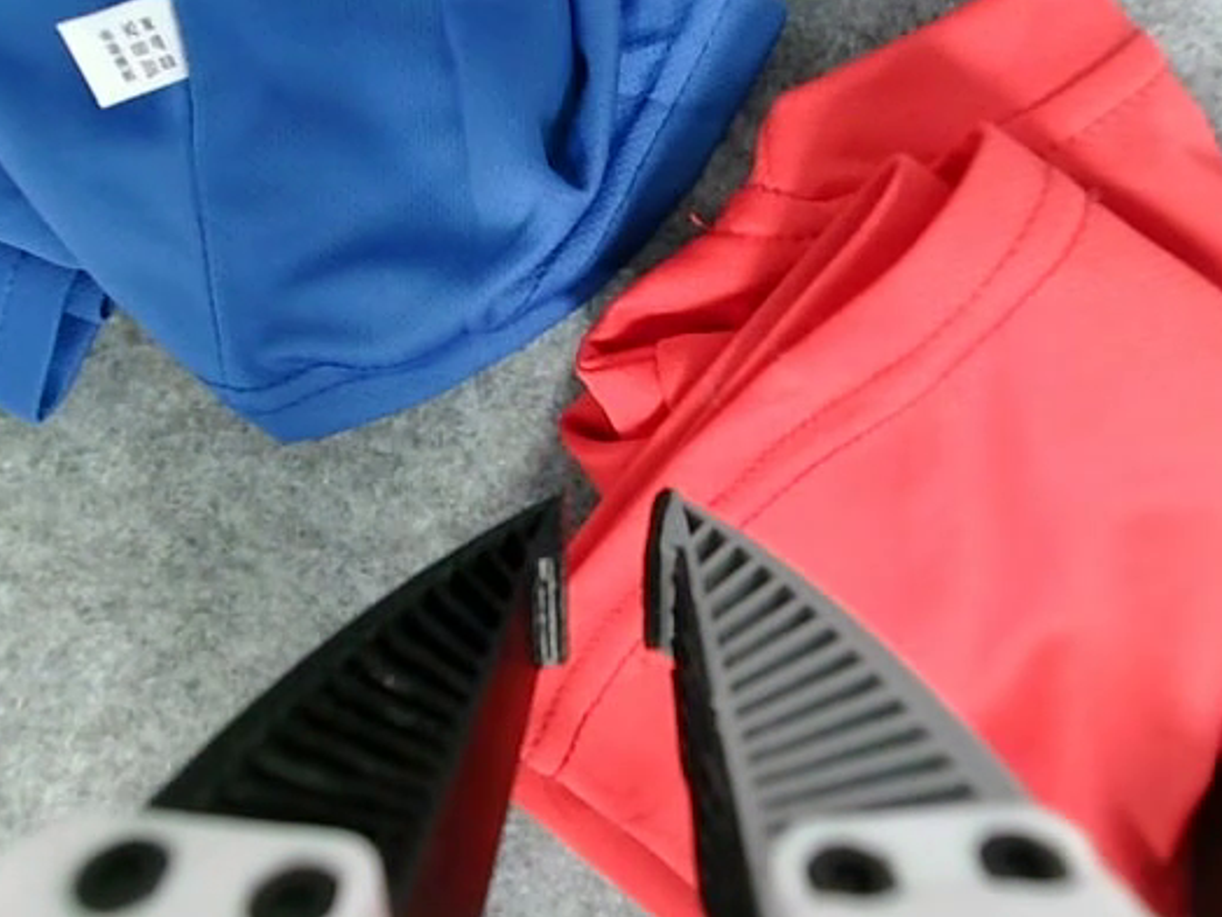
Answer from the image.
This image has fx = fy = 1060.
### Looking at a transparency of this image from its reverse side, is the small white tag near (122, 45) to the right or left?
right

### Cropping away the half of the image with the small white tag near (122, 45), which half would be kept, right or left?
right

